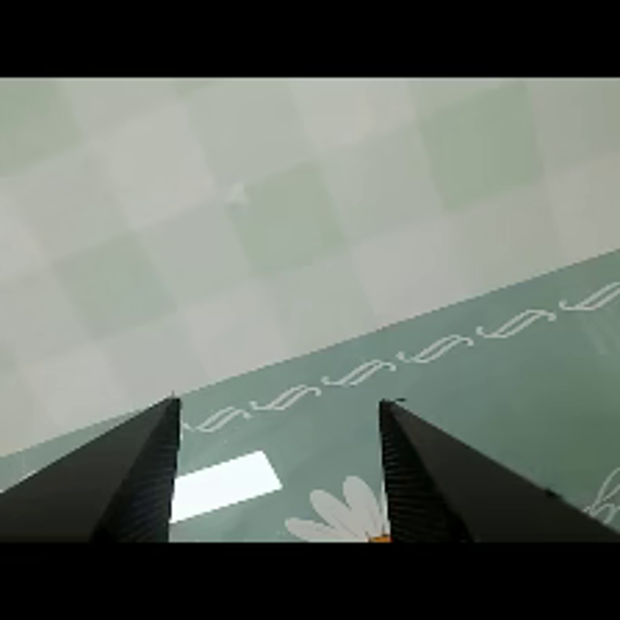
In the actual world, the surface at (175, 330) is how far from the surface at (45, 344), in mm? 60mm
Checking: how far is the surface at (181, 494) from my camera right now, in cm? 33.4cm
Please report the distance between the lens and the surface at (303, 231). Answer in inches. 10.6in
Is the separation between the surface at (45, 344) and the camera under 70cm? yes
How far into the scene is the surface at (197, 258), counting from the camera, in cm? 27.7cm
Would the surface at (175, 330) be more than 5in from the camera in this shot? yes
